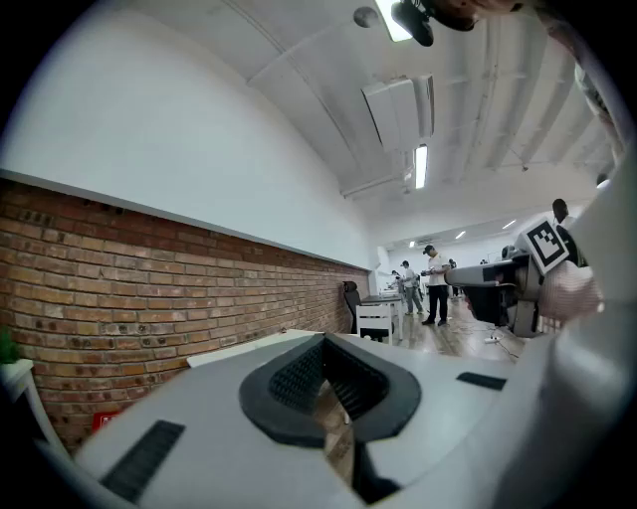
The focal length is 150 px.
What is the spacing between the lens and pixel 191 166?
1.889ft

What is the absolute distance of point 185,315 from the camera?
0.57 metres

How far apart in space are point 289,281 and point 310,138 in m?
2.02

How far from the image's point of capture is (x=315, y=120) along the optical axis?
1.58m

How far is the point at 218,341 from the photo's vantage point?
0.68 metres

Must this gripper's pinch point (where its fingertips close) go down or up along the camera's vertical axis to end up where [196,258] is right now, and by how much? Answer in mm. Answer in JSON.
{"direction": "up", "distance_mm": 36}

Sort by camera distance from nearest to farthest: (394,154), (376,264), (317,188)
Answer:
(317,188) < (394,154) < (376,264)

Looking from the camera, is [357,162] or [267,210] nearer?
[267,210]

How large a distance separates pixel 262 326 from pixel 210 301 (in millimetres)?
406

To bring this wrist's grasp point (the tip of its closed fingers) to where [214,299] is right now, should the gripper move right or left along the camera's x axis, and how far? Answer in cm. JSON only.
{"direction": "left", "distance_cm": 60.9}

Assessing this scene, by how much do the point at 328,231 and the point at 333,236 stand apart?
0.13 metres

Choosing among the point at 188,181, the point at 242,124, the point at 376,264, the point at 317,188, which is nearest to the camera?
the point at 188,181

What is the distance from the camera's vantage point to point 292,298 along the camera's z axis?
1288 mm

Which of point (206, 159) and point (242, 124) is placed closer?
point (206, 159)

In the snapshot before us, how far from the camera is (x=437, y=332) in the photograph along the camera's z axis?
215.8 cm

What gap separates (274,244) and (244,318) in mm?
566

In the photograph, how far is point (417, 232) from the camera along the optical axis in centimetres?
345.5

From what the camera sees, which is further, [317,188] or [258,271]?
[317,188]

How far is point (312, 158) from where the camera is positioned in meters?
1.90

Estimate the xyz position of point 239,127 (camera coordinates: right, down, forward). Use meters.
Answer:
(-0.628, -0.993, 0.864)

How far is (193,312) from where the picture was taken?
0.61 meters

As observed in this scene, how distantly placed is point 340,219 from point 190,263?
2.12m

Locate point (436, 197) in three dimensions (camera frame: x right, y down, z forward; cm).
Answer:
(298.7, -151.6, 317.2)

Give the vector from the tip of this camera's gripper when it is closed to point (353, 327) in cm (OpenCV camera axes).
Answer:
(45.1, 94.7, 183.4)

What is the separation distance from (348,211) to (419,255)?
3654mm

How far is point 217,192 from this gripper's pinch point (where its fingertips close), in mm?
937

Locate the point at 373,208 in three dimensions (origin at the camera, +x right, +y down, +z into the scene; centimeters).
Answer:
(149.9, -135.0, 401.2)
